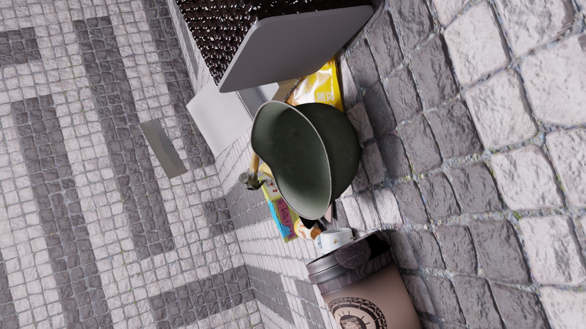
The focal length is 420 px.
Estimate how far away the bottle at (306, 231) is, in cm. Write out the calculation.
Endpoints: (293, 224), (321, 232)
Physical size: about 8.1 cm
Size in pixels = sqrt((321 - 293)^2 + (232 - 224)^2) = 29 px
Depth = focal length * physical size / size in pixels = 420 * 8.1 / 29 = 117.3 cm
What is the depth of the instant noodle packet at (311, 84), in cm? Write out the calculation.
Endpoints: (286, 100), (342, 100)
Physical size: about 12.3 cm
Size in pixels = 342 - 286 = 56 px
Depth = focal length * physical size / size in pixels = 420 * 12.3 / 56 = 92.2 cm
